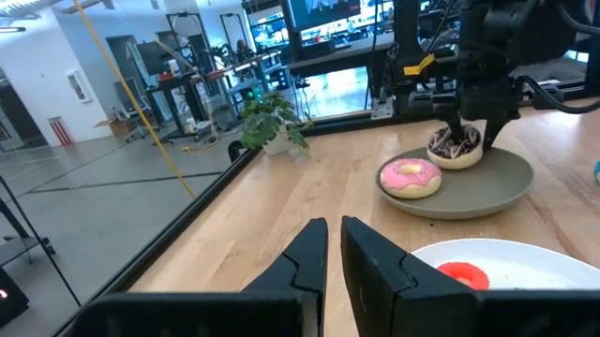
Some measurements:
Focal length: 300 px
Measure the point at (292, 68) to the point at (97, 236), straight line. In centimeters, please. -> Around 198.1cm
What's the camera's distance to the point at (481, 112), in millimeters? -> Around 378mm
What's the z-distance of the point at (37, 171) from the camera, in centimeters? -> Around 400.3cm
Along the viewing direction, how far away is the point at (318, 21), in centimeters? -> Around 133.6cm
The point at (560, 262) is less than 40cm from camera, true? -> Yes
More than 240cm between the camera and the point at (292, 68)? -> No
